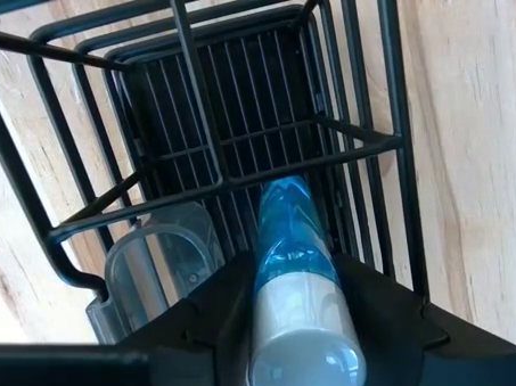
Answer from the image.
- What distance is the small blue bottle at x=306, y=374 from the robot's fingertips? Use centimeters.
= 4.6
